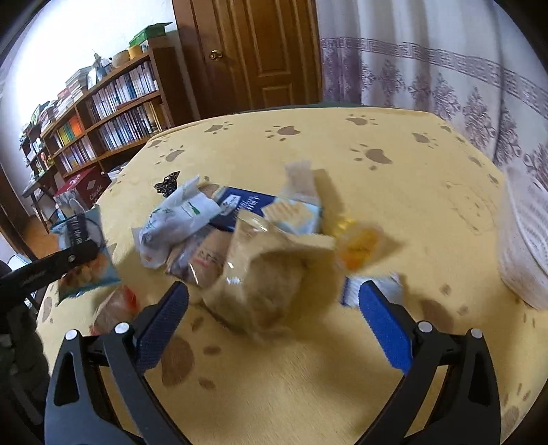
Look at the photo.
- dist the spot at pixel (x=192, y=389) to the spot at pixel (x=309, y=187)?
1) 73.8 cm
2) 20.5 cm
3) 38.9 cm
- 2
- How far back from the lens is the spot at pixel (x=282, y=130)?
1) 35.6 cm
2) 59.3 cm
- 1
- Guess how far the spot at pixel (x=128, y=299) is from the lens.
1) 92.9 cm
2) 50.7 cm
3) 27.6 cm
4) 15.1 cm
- 4
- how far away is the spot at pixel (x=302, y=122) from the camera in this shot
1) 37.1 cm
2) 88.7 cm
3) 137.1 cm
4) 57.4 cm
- 1
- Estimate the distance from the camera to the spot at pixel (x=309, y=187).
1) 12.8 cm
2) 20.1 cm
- 2
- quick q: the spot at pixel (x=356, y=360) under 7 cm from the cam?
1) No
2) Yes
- 1
